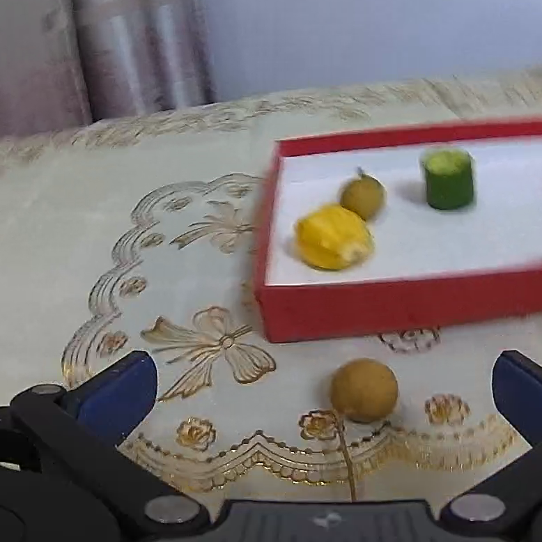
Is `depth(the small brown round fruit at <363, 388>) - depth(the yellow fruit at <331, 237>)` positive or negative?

Negative

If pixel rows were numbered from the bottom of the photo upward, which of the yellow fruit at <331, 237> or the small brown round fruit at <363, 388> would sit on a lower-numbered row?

The small brown round fruit

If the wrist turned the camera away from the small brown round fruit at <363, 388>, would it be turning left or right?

Left

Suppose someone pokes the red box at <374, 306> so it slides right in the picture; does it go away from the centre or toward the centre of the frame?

Away from the centre

